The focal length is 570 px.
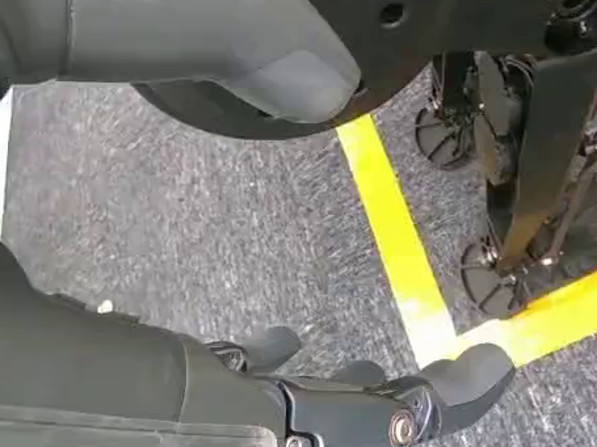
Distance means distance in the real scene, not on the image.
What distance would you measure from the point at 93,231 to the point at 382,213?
2.108 feet

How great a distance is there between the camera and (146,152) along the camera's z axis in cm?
107.6

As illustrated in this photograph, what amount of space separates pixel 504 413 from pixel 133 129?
2.824 feet

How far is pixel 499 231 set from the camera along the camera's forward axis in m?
0.47

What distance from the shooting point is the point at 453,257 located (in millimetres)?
629

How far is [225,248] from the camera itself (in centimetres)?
87.7

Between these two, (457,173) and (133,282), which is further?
(133,282)

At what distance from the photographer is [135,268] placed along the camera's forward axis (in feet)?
3.31

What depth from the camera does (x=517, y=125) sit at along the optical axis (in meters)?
0.33

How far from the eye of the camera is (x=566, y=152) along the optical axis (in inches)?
13.76

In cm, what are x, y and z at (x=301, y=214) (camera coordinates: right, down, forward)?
(0.6, -1.3, 79.5)

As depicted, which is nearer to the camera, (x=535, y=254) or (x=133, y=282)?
(x=535, y=254)

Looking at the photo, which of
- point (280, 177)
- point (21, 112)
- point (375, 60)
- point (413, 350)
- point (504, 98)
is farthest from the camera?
point (21, 112)

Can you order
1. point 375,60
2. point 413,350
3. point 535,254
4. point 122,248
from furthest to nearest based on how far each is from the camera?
1. point 122,248
2. point 413,350
3. point 535,254
4. point 375,60

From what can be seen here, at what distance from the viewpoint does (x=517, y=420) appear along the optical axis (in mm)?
528

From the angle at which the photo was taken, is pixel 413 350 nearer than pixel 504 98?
No

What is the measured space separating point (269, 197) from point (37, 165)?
0.74 meters

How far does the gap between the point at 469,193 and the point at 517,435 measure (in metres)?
0.26

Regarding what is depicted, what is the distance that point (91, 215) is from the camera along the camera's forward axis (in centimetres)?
114.1

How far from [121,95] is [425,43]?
1089mm

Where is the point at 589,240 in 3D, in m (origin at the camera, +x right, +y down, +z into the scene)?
(0.272, 0.016, 0.503)

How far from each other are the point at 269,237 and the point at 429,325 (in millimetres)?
287

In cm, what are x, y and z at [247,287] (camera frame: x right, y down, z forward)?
(-7.0, 9.2, 82.8)
